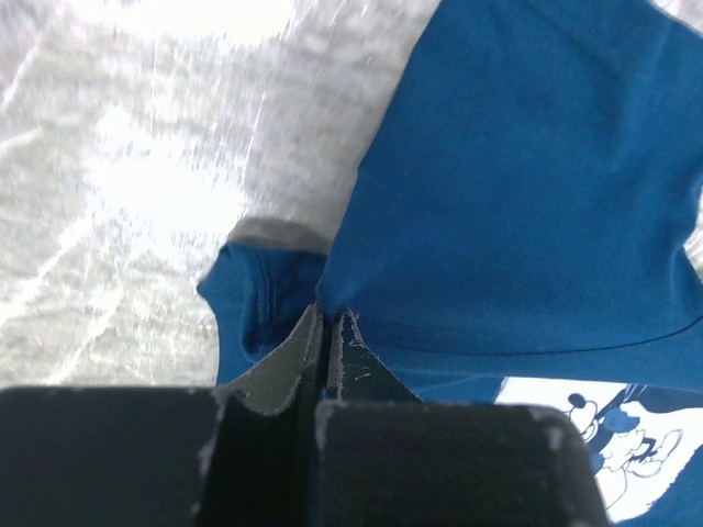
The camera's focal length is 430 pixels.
Q1. what's the gap in depth from the spot at pixel 383,226 to the spot at pixel 491,378
Reply in plain English.
A1. It's 5.9cm farther away.

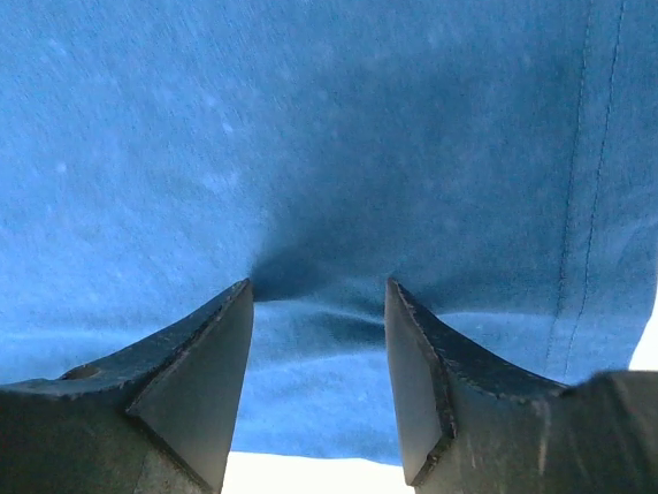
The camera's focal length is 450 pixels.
Q2. what's the gap in depth from the spot at pixel 518,194 to the spot at pixel 542,324
Reply in plain English.
A2. It's 2.4cm farther away.

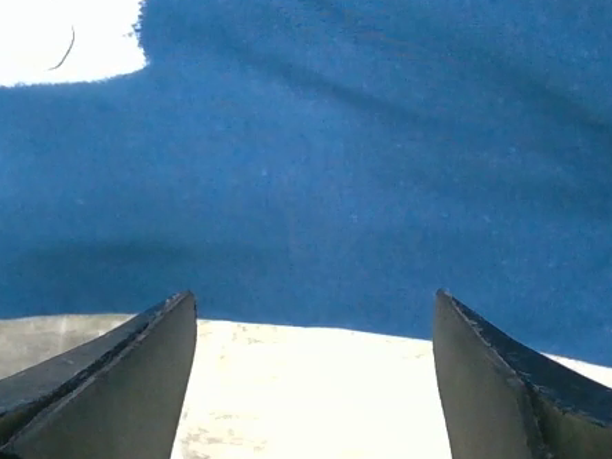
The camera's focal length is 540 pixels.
Q3. what's the gap in depth from the spot at pixel 168,13 to the spot at pixel 330,372
Reply in plain English.
A3. It's 3.8cm farther away.

